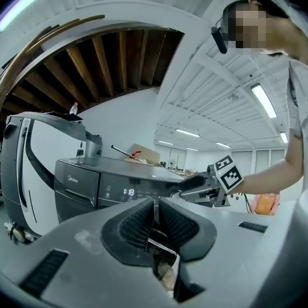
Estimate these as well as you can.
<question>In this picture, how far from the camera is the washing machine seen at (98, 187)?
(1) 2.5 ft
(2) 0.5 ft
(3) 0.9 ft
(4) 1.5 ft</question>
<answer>3</answer>
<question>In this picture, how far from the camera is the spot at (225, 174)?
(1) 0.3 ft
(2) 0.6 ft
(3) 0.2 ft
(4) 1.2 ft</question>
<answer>2</answer>
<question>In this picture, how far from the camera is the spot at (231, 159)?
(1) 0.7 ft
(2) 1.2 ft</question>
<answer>1</answer>
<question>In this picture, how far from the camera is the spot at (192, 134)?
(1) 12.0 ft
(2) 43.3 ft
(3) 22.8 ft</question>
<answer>1</answer>
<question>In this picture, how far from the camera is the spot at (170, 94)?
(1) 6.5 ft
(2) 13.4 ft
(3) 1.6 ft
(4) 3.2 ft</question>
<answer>1</answer>
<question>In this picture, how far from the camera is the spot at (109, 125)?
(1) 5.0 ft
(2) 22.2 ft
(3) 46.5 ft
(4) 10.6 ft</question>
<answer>1</answer>
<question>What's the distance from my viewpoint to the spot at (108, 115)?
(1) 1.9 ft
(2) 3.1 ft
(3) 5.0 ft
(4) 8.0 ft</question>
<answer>3</answer>
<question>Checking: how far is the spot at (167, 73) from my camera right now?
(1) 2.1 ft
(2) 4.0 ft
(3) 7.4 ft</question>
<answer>2</answer>
